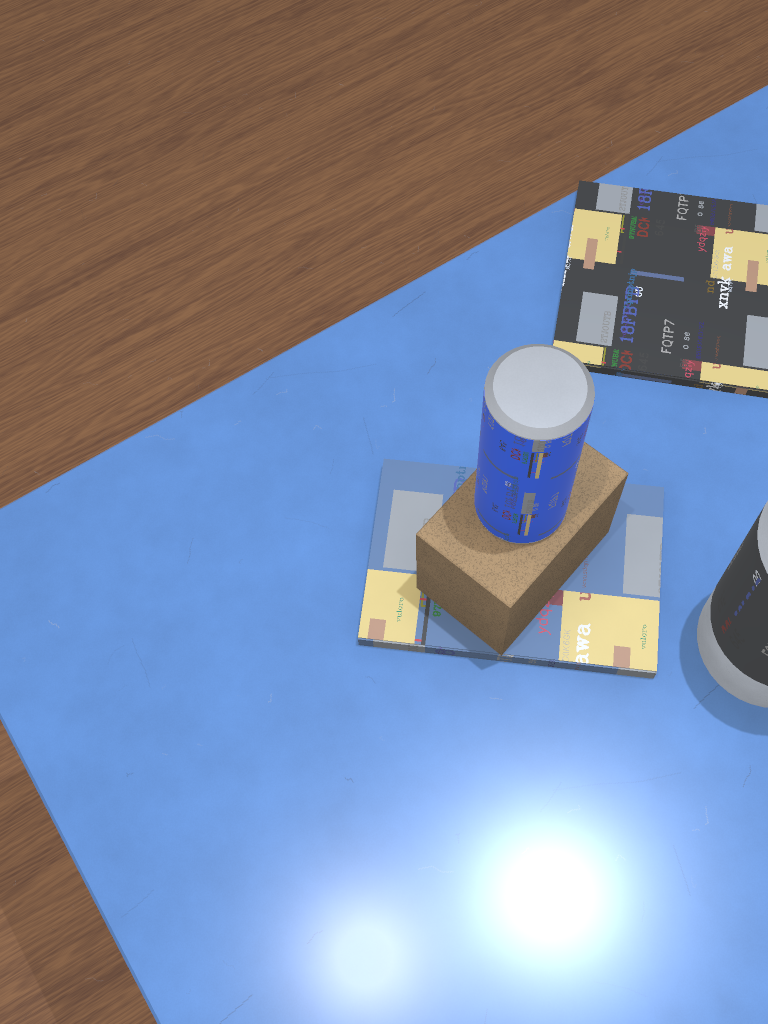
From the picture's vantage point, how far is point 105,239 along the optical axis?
196.9cm

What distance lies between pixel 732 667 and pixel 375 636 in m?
0.217

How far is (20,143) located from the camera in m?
2.056

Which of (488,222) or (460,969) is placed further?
(488,222)

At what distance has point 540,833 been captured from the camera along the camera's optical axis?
72.9 cm

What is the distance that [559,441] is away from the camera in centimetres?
58.3

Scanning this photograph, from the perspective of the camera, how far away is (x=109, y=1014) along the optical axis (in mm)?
1490

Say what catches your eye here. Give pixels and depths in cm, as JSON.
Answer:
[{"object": "box", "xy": [506, 571], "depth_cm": 69.1}]

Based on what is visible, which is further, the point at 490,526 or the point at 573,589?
the point at 573,589

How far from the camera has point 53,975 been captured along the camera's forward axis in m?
1.510

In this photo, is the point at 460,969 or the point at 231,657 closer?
the point at 460,969

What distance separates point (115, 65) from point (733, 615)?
1.779 metres

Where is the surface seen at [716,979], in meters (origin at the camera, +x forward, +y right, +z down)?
(0.693, 0.188, 0.264)

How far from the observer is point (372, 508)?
82.0cm

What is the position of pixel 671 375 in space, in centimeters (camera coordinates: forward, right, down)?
(84.5, 19.8, -9.4)

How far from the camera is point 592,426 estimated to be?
84.1 centimetres

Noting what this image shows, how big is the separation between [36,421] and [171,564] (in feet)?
3.632

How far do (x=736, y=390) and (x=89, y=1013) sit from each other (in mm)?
1122
